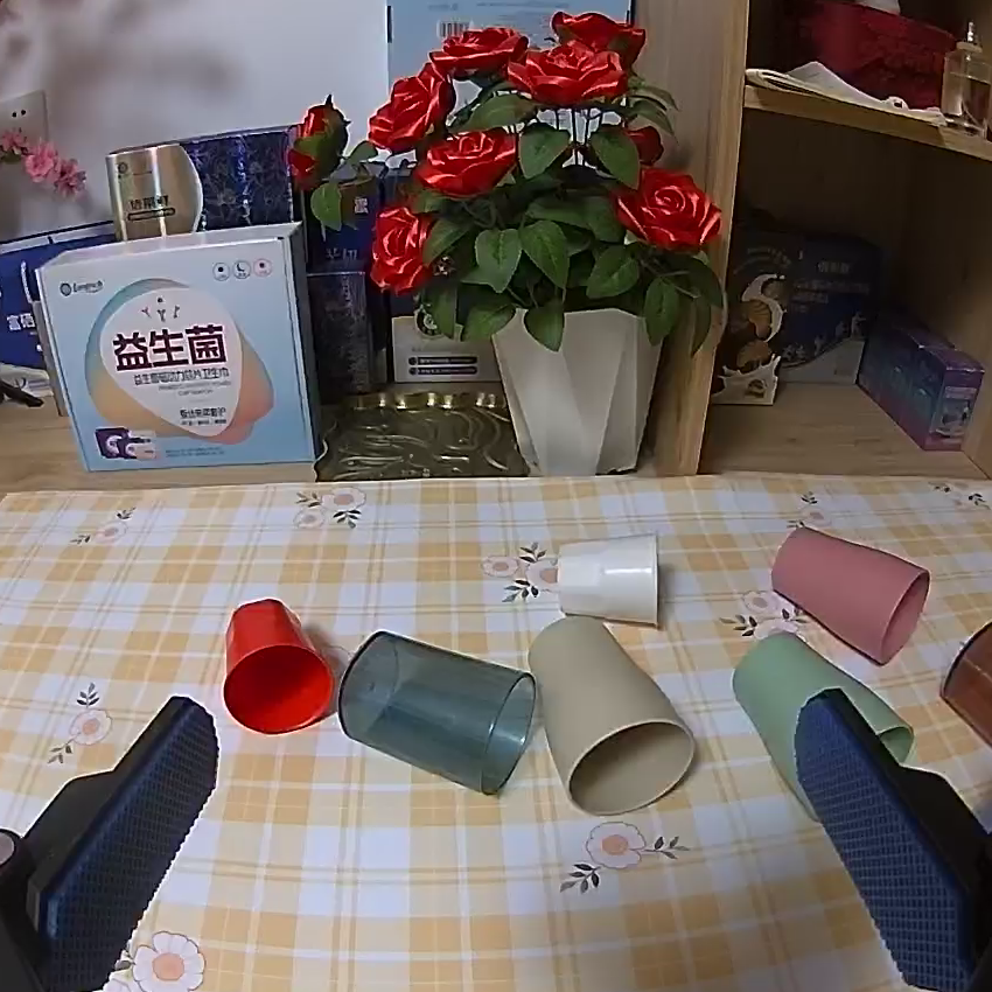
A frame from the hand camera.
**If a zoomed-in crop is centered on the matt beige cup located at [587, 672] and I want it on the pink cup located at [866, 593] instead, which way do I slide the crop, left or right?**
right

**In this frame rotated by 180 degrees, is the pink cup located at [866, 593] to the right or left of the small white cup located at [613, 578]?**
left

